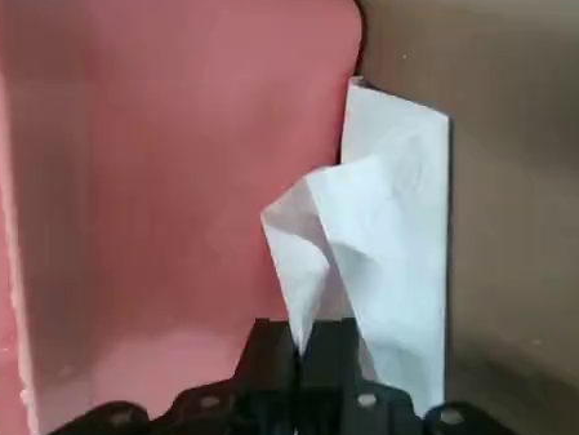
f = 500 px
The camera sees the point at column 81, row 80 at a depth of 10.5 cm.
The distance from the camera to the point at column 106, row 213 is 12.4 cm.
Comparing the point at column 54, row 347 and the point at column 190, row 351, the more distant object is the point at column 190, row 351.
The depth at the point at column 435, row 297 is 15.0 cm.
Checking the point at column 213, row 31 against the point at column 301, row 221, the farther from the camera turns out to be the point at column 301, row 221.
The point at column 213, row 31 lies at a distance from the point at column 190, row 351 of about 10.2 cm.
